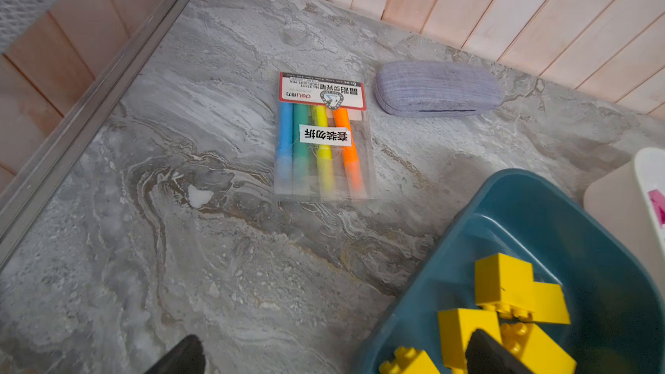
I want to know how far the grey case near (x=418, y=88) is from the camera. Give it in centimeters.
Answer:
Around 29.1 cm
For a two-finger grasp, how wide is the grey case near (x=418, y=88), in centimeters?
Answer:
Around 6.0 cm
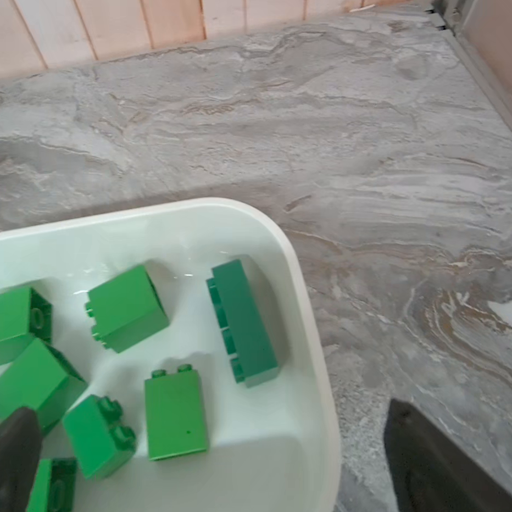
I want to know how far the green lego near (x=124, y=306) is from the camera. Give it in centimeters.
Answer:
Around 22.4 cm
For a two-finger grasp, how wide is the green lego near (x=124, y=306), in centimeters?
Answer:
Around 4.2 cm
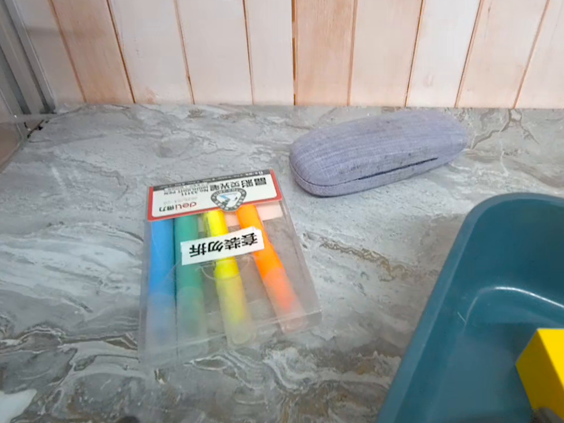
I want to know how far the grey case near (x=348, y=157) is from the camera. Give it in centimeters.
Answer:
Around 29.8 cm
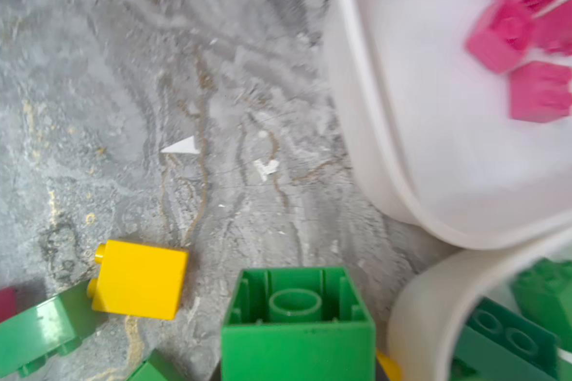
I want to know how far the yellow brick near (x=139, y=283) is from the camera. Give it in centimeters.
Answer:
Around 15.9 cm
